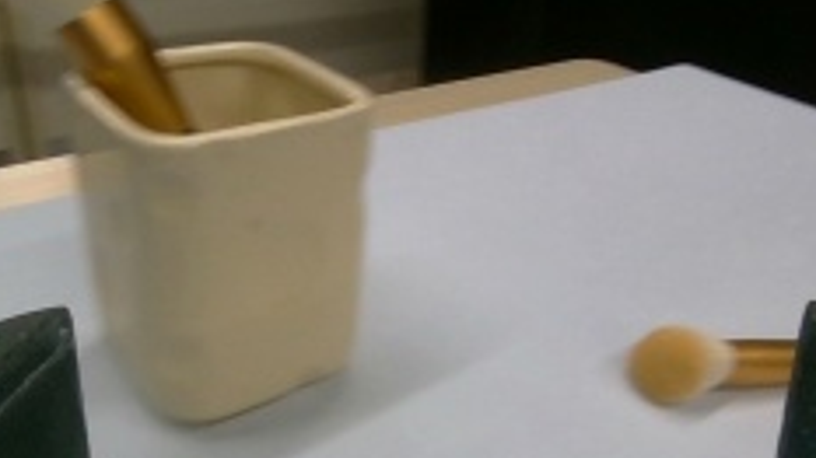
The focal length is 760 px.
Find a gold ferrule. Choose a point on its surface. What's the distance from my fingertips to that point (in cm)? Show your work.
Where the fingertips would meet: pixel (422, 337), depth ≈ 11.4 cm
Gold ferrule: pixel (113, 50), depth ≈ 23.2 cm
Ahead = object depth - fingertip depth = 23.2 - 11.4 = 11.8 cm
Right of the fingertips ≈ -8.4 cm
Down from the fingertips ≈ -8.0 cm
Total distance = √(ahead² + right² + down²) = √(11.8² + (-8.4)² + (-8.0)²) = 16.5 cm
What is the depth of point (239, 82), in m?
0.28
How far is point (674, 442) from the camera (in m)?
0.28
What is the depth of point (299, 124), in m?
0.22
